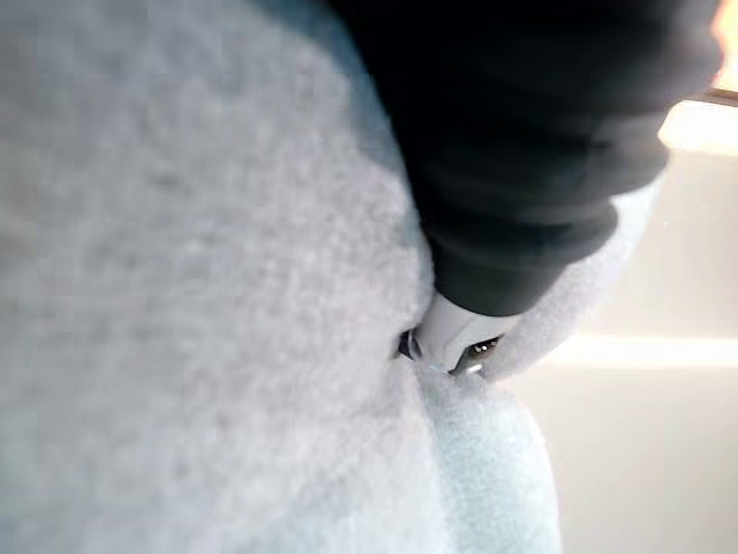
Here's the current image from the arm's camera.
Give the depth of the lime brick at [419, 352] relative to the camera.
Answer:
I'd need a view that shows the lime brick, and this one doesn't.
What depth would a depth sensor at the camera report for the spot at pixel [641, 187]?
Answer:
62 millimeters.
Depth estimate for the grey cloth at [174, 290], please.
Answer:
Looks like 50 millimeters.
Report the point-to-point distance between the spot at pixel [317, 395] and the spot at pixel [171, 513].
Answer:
28 millimeters
